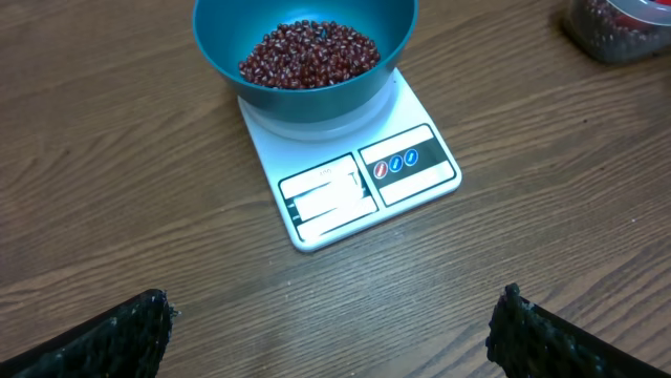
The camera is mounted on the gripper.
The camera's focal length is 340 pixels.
* **left or right from the gripper to the scale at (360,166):** Right
* **the blue bowl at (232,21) lateral offset from the gripper axis:** 9.0 centimetres to the left
* **Cam-frame TCP up/down to face the blue bowl:** Up
* **approach-axis distance from fingertips to the blue bowl:** 25.1 centimetres
* **forward distance from the fingertips along the gripper's pointing direction to the scale:** 19.6 centimetres
